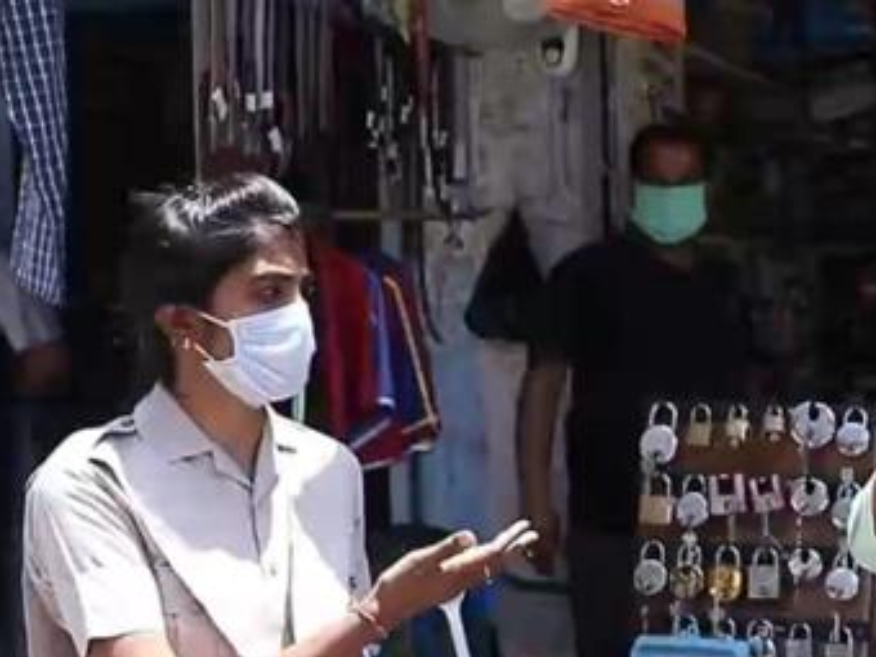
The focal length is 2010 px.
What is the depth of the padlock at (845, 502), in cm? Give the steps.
Edges: (853, 468), (836, 528)
Physical size ≈ 12.5 cm
Size in the image = √((853 - 836)² + (528 - 468)²) = 62 px
Distance = focal length · physical size / size in the image = 2010 · 12.5 / 62 = 405.2 cm
